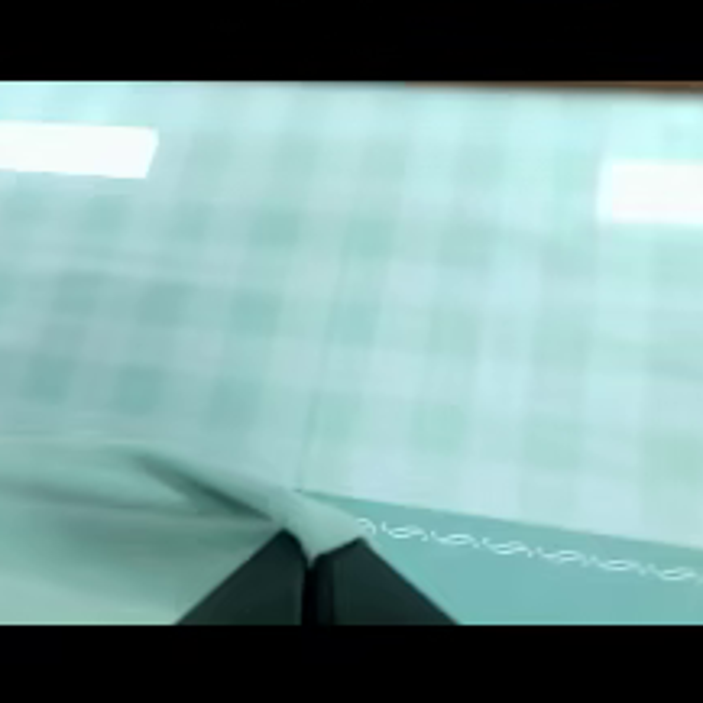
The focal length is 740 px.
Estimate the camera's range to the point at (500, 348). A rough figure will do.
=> roughly 56 centimeters
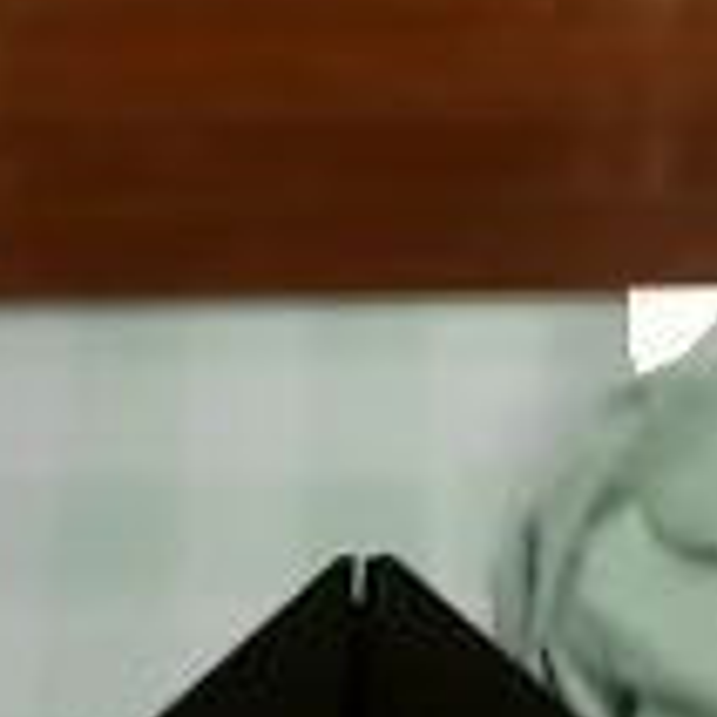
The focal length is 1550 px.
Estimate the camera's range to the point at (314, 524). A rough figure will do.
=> roughly 46 centimeters
